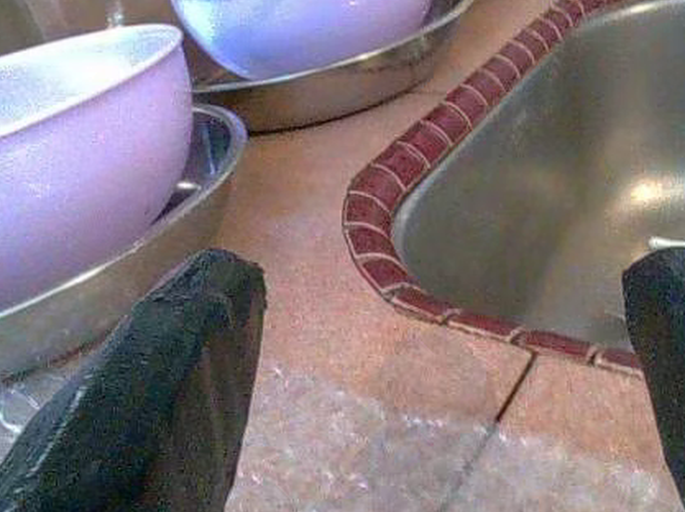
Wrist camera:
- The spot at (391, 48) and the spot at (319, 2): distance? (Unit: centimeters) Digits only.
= 3.7
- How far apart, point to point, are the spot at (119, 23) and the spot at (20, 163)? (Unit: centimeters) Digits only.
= 28.5
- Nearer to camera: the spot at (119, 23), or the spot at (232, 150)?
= spot at (232, 150)
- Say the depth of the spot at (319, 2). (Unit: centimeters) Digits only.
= 28.1
